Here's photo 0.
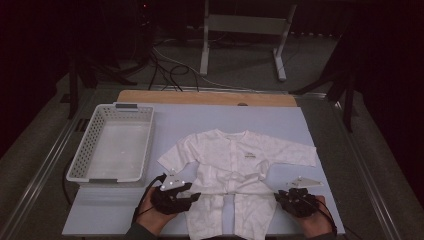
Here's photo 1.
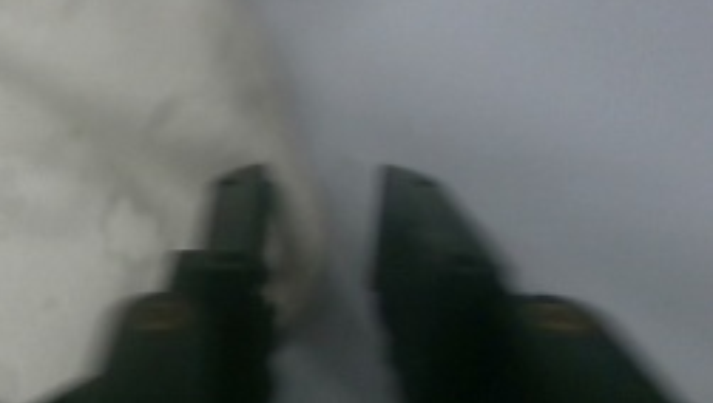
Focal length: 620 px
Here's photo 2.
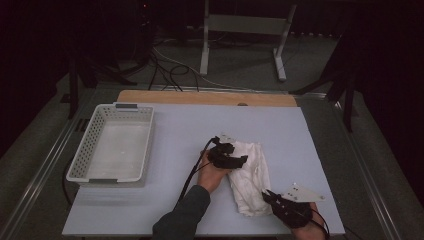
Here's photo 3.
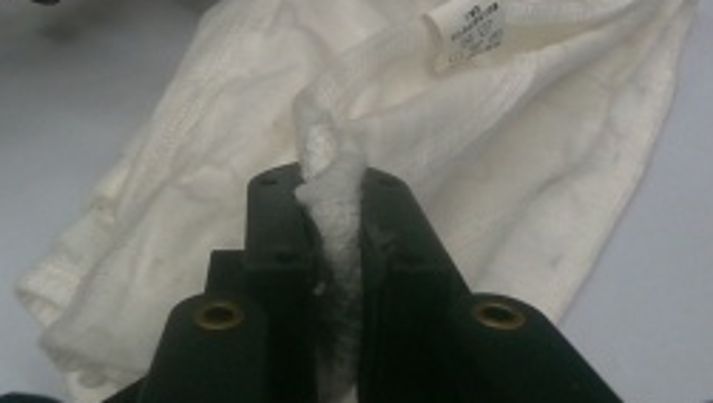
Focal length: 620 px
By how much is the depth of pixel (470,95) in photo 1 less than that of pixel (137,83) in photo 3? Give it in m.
0.085 m

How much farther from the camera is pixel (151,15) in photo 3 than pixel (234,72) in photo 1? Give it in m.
0.128 m

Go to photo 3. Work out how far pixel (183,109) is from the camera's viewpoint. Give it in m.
0.160 m

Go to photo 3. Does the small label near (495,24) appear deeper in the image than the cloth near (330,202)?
Yes

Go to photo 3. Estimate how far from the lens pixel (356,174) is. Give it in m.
0.101 m

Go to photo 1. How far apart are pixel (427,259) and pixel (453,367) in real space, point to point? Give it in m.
0.013 m

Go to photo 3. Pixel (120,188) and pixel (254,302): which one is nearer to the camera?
Pixel (254,302)

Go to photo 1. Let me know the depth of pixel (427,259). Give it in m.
0.080 m

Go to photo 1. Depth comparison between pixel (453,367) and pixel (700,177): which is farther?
Pixel (700,177)

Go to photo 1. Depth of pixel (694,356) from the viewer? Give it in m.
0.122 m

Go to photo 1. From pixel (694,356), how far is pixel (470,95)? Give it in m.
0.063 m

